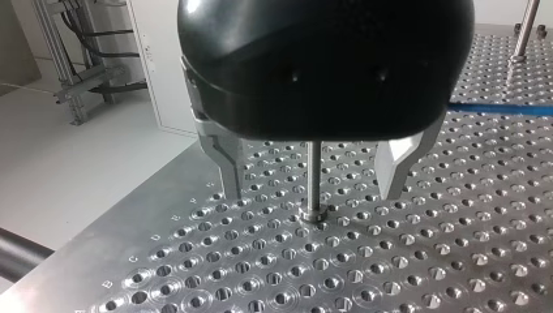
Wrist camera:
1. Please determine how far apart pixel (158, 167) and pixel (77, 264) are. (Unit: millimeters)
1343 millimeters
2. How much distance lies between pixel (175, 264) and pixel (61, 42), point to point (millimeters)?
1842 millimeters
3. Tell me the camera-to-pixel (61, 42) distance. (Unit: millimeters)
1727 millimeters
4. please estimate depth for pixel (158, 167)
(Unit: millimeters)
1529 millimeters
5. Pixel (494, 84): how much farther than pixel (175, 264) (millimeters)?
192 millimeters
